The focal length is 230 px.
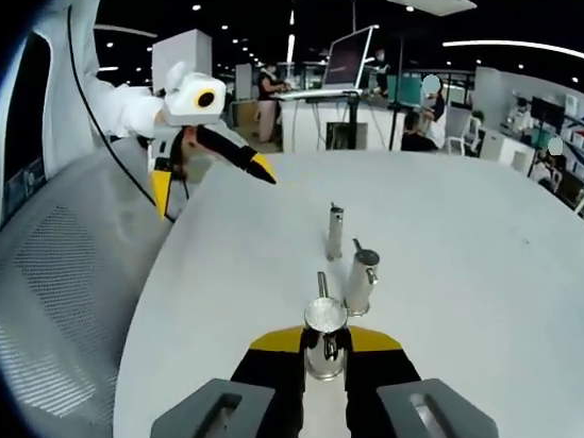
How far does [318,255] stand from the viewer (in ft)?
0.84

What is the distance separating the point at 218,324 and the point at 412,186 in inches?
16.52

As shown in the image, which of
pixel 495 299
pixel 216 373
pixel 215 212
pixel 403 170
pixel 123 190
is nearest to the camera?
pixel 216 373

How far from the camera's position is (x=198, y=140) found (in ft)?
0.94

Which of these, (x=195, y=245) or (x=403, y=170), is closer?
(x=195, y=245)

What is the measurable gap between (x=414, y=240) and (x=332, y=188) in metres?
0.18

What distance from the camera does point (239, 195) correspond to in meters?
0.40

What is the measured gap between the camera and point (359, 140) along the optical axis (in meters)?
2.16

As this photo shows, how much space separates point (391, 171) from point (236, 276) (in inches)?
16.34

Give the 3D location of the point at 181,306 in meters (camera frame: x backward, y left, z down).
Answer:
(-0.198, 0.114, 0.087)

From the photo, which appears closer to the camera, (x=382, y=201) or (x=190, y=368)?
(x=190, y=368)

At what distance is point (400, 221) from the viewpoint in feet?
1.00

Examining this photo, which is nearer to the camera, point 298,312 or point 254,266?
point 298,312

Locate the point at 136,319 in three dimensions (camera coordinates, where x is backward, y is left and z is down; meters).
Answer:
(-0.180, 0.167, 0.102)

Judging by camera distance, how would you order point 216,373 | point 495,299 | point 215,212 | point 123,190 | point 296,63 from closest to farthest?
point 216,373
point 495,299
point 123,190
point 215,212
point 296,63

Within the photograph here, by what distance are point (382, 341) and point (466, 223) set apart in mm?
326

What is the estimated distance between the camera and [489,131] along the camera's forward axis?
2132mm

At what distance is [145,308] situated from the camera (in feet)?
0.63

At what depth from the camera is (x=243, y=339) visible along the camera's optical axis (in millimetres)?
169

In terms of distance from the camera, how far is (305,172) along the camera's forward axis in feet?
1.57

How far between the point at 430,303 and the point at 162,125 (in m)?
0.37

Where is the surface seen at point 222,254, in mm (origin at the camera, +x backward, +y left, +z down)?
(-265, 85, 43)

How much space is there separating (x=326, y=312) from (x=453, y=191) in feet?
1.49
